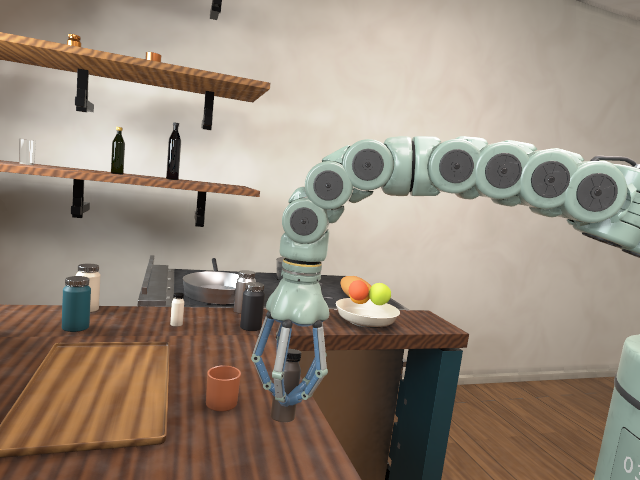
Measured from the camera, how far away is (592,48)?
332.9cm

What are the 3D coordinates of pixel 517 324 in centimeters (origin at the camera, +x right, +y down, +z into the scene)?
(162.8, 69.7, 355.7)

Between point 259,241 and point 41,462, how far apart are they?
6.710 ft

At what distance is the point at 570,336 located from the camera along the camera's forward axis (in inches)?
148.43

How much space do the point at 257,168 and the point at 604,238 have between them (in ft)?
7.484

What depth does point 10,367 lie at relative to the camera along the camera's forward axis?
106.6 centimetres

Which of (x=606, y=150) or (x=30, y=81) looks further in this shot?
(x=606, y=150)

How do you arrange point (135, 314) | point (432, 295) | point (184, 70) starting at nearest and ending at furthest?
point (135, 314), point (184, 70), point (432, 295)

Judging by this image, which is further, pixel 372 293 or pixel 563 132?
pixel 563 132

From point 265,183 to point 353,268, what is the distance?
85.0 cm

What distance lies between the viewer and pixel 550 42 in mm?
3201

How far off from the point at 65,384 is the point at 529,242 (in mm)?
3353

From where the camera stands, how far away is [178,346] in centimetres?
130.3

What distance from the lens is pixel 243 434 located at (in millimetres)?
905

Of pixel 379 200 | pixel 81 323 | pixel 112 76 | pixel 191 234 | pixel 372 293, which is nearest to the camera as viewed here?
pixel 81 323

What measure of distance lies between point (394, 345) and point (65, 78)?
2.161 m

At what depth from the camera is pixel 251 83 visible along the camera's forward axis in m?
1.966

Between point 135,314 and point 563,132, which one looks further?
point 563,132

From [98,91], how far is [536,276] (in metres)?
3.392

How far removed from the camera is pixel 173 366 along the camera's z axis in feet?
3.843

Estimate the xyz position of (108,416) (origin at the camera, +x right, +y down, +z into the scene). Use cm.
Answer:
(-44.2, 36.9, 90.3)

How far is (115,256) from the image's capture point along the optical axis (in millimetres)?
2511

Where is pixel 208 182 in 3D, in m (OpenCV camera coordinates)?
(-0.616, -0.318, 2.384)
